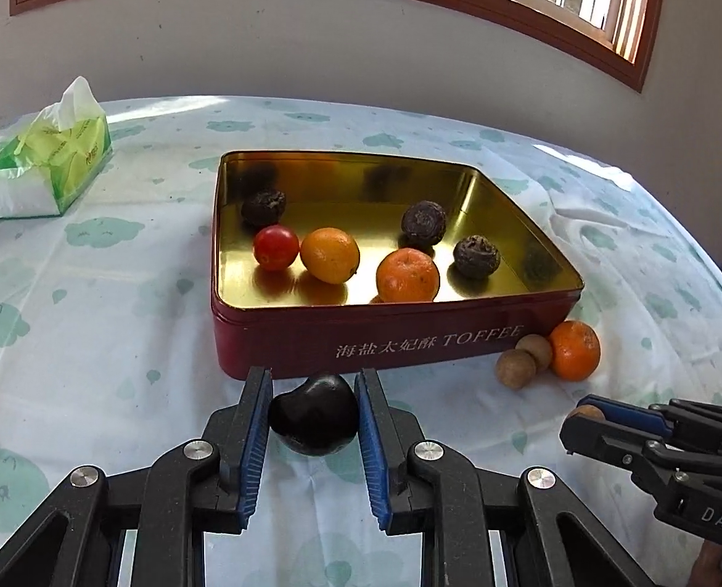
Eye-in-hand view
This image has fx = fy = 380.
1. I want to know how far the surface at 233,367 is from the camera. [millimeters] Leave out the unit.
180
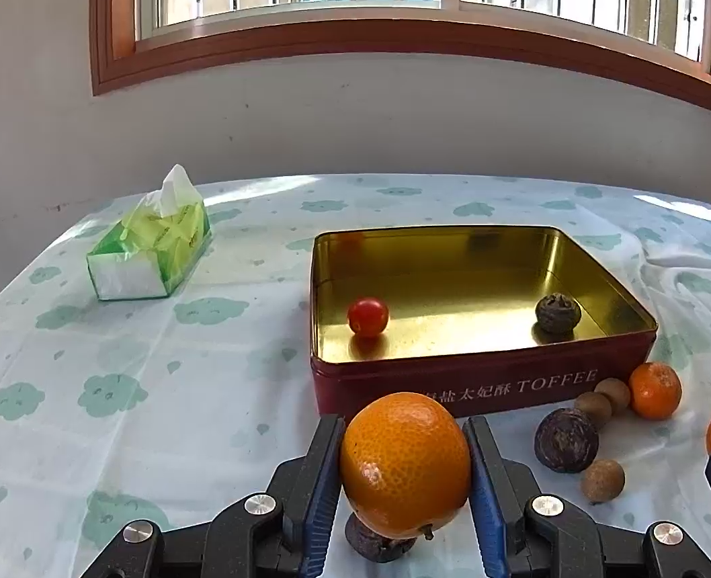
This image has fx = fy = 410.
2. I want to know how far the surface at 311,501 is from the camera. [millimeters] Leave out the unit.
79
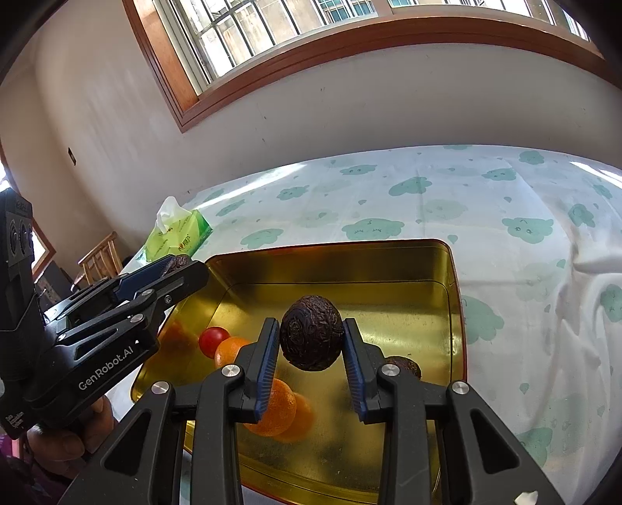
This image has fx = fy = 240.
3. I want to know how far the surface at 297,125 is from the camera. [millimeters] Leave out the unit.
567
